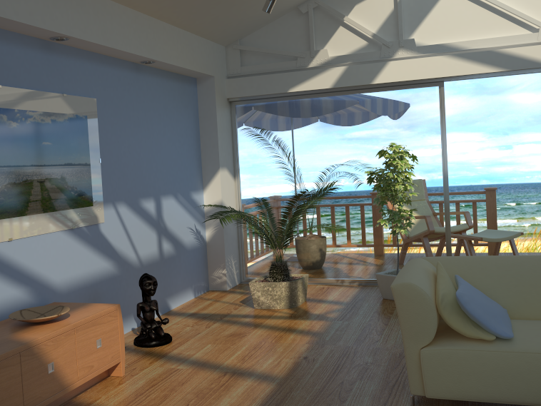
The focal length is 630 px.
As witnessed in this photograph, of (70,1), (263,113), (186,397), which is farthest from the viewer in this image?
(263,113)

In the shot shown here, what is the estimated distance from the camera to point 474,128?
1225 centimetres

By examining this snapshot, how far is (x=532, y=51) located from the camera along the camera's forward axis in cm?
575

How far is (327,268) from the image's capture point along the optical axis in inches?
261

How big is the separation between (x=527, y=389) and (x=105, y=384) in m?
2.37

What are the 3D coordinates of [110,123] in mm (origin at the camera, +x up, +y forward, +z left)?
(620, 4890, 1253)

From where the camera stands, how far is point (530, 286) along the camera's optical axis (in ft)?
12.0

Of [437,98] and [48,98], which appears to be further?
[437,98]

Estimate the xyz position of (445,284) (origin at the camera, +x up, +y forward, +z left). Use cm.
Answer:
(-43, 340, -92)

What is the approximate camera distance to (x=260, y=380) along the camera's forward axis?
3.79m

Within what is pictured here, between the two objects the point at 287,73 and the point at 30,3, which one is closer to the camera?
the point at 30,3

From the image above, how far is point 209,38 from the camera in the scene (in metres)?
6.26

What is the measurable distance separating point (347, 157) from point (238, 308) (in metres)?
1.93

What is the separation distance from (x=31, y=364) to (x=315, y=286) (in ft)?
12.3

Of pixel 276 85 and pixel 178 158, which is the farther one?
pixel 276 85

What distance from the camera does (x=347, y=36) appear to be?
250 inches

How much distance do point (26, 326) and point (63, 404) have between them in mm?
489

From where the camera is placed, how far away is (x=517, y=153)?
39.7 feet

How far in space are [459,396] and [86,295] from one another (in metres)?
2.64

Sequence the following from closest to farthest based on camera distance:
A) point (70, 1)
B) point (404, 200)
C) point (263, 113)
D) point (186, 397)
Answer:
1. point (186, 397)
2. point (70, 1)
3. point (404, 200)
4. point (263, 113)

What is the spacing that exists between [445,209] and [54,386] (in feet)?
13.6

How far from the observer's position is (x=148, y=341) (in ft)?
15.1

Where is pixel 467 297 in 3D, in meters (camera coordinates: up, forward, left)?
(-0.48, 3.25, -1.00)
